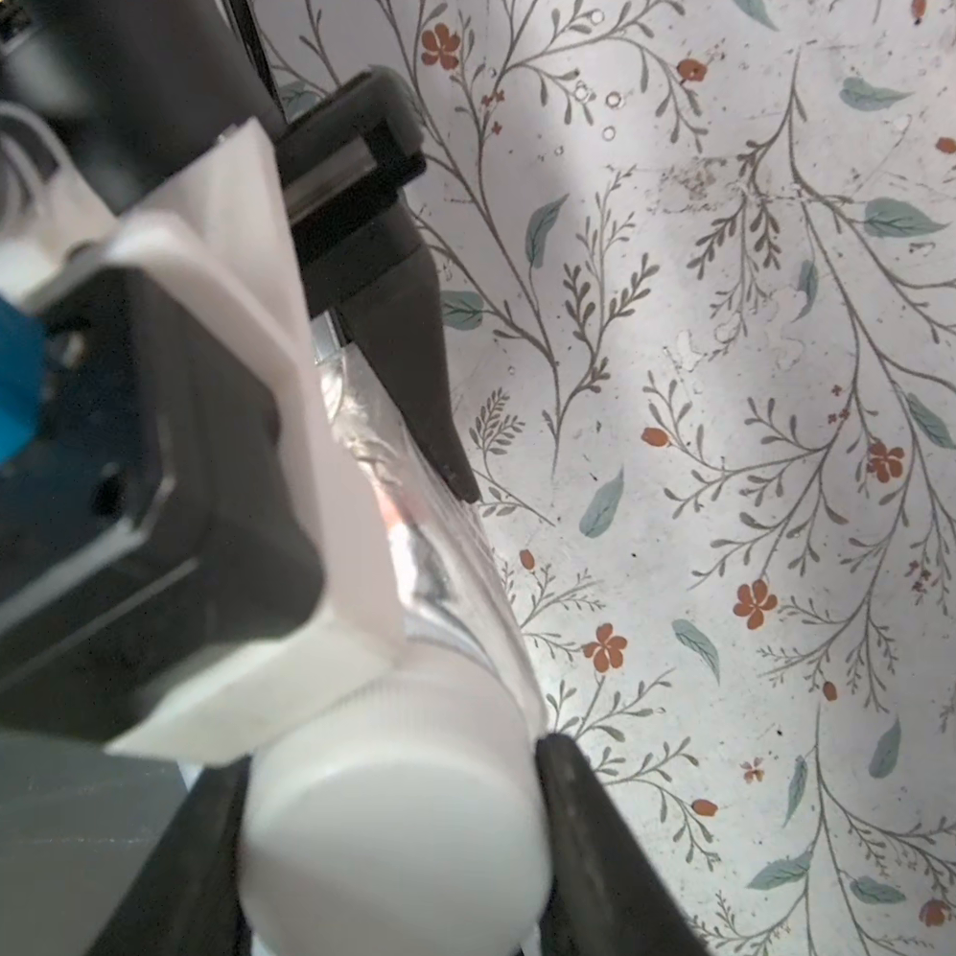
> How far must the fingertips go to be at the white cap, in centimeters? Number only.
2.2
